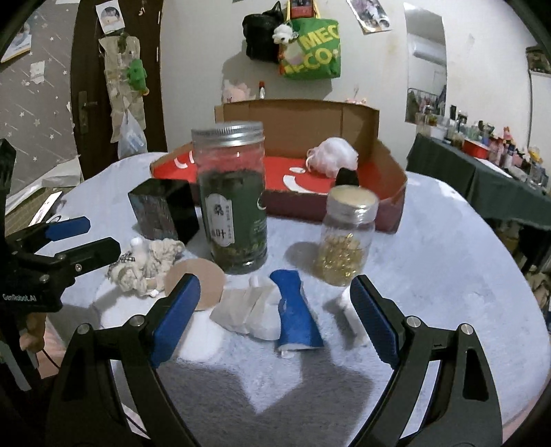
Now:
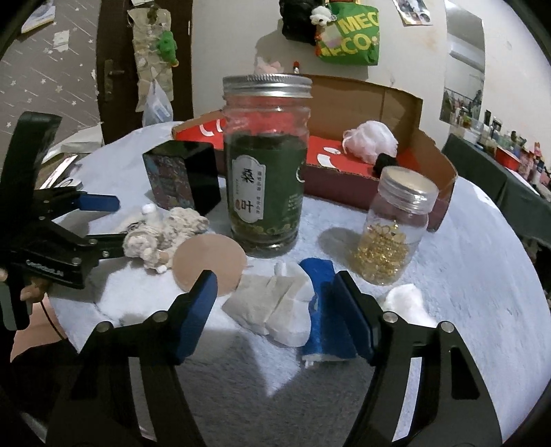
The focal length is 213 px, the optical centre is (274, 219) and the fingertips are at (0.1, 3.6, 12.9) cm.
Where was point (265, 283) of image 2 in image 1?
[242, 293]
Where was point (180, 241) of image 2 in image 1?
[166, 267]
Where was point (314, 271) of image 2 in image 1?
[282, 280]
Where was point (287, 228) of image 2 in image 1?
[256, 248]
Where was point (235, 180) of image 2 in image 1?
[209, 213]
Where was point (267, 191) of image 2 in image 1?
[235, 220]
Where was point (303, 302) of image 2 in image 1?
[273, 305]
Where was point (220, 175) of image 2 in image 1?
[197, 205]
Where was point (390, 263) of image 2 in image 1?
[347, 267]
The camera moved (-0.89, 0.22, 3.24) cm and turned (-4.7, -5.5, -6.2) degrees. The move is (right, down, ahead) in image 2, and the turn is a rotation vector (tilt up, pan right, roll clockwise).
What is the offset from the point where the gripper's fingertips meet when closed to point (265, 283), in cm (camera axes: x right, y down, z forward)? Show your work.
In image 1: (242, 293)
Lens distortion: too large to triangulate
Estimated depth ~ 12.8 cm
Right of the camera = (x - centre x) * depth / focal length = (265 - 274) * 12.8 / 213 = -0.5 cm
Down from the camera = (y - centre y) * depth / focal length = (283 - 219) * 12.8 / 213 = 3.8 cm
From the fingertips = (right, down, depth) - fingertips = (-0.5, 3.8, 12.8) - (0.1, 3.6, 12.9) = (-0.6, 0.2, -0.1) cm
Is that point where the fingertips would close? yes
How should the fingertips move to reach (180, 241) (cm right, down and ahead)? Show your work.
In image 1: (166, 267)
Lens distortion: too large to triangulate
Estimated depth ~ 15.2 cm
Right of the camera ~ -7.2 cm
Down from the camera ~ 1.7 cm
From the fingertips = (right, down, depth) - fingertips = (-7.2, 1.7, 15.2) - (0.1, 3.6, 12.9) = (-7.3, -1.9, 2.3) cm
Is that point where the fingertips would close? no
